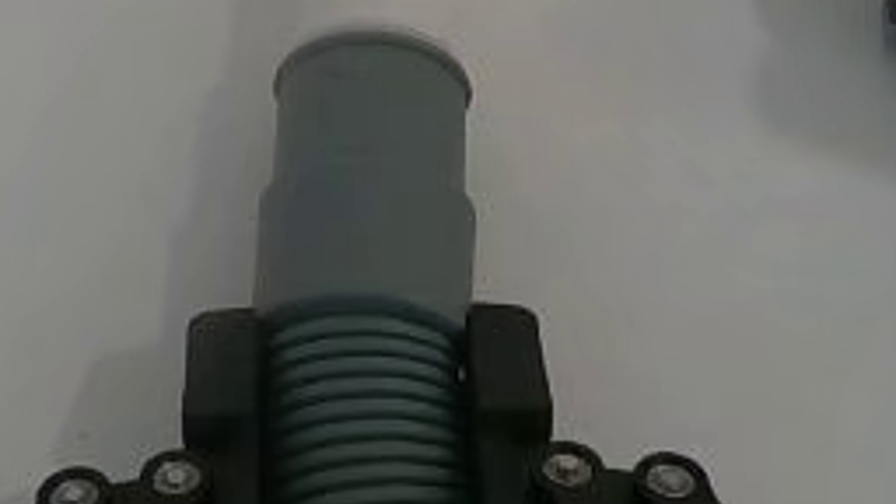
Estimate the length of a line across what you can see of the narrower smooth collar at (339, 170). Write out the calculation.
Physical size ≈ 2.2 cm
Opposite edges: (272, 166), (464, 180)
Apparent size = √((464 - 272)² + (180 - 166)²) = 193 px
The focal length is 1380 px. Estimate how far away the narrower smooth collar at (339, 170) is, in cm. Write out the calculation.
Distance = focal length × physical size / apparent size = 1380 × 2.2 / 193 = 15.7 cm
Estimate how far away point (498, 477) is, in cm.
13.7
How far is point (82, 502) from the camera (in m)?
0.139
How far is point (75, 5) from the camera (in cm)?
18.7
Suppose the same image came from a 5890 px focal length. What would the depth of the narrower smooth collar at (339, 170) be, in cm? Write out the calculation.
Distance = focal length × physical size / apparent size = 5890 × 2.2 / 193 = 67.1 cm
